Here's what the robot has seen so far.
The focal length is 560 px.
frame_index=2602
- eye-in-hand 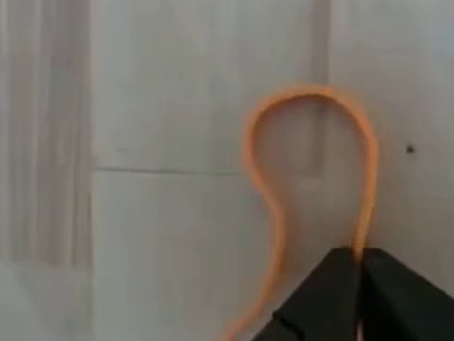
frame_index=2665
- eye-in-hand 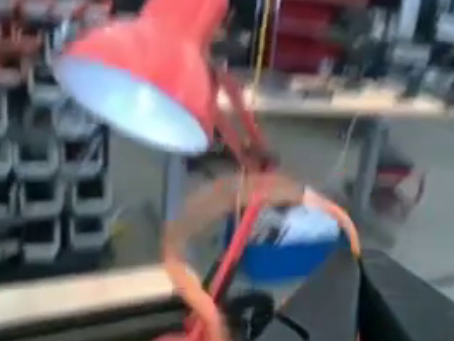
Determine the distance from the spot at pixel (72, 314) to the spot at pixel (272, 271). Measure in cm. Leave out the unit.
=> 176.3
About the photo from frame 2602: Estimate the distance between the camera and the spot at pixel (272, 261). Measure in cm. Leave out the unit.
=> 9.8
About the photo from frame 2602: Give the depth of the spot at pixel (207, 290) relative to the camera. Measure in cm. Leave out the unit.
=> 10.2
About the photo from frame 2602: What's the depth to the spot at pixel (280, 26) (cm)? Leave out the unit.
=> 9.1
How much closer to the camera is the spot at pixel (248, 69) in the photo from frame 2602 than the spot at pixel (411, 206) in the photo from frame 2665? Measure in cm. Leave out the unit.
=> 327.1
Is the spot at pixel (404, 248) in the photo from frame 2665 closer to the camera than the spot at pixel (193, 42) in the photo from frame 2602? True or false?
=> false
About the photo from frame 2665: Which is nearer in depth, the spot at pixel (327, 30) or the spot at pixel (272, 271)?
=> spot at pixel (272, 271)
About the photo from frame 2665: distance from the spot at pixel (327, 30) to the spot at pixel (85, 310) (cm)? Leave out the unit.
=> 399.1
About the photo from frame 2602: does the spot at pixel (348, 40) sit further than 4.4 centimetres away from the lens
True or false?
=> true
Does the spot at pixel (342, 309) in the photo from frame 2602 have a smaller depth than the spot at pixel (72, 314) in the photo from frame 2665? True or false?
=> true
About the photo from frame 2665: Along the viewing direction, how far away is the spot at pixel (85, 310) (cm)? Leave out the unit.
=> 76.3
